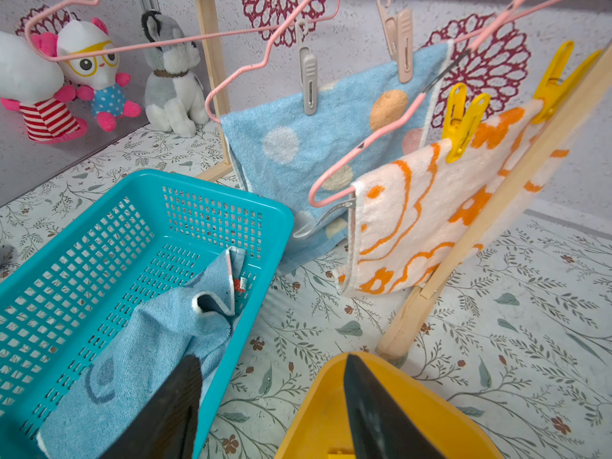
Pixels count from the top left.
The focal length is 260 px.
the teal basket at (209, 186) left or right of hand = left
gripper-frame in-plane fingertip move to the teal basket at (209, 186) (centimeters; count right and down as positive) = -9.1, 2.9
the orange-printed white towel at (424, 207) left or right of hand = right
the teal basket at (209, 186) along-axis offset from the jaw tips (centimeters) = 28.4
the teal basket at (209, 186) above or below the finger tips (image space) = above
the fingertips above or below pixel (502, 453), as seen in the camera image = above
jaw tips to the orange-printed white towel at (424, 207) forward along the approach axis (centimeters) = 16.6
